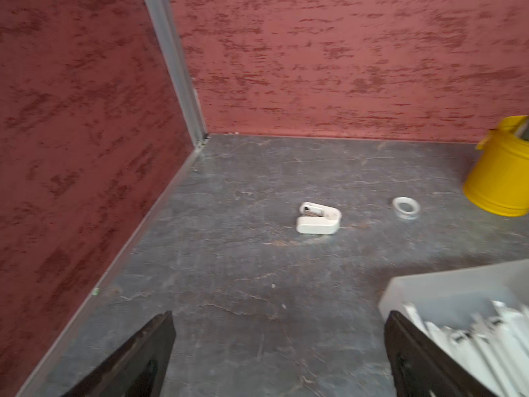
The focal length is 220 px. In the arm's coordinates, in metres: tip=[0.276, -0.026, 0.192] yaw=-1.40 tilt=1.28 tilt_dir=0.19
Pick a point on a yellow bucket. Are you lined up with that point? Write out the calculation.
Yellow bucket: pixel (518, 170)
Spot straight below the gripper: (286, 394)
Error right in the picture ~ 0.339 m
Error up in the picture ~ 0.221 m
Picture right, in the arm's axes = (cos(yaw), sin(yaw)) = (cos(-1.40), sin(-1.40)) = (0.170, -0.985)
Picture up, in the arm's axes = (-sin(yaw), cos(yaw)) = (0.985, 0.170)
Move = error right * picture right + error up * picture up = 0.339 * (0.170, -0.985) + 0.221 * (0.985, 0.170) = (0.275, -0.296) m
Goal = tip + move = (0.276, -0.026) + (0.275, -0.296) = (0.551, -0.322) m
Length of the move = sqrt(0.275**2 + (-0.296)**2) = 0.404 m
Lined up (within 0.02 m)? 0.404 >= 0.02, so no
